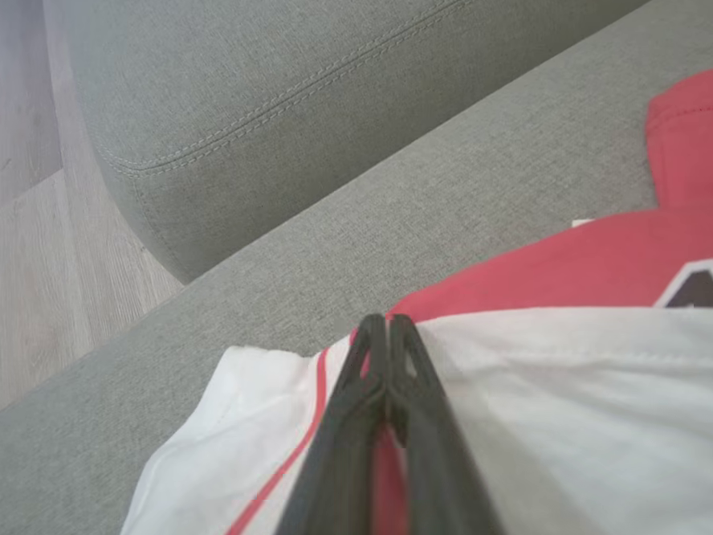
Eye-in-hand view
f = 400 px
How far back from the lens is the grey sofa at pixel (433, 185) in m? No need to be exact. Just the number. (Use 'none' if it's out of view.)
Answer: 0.17
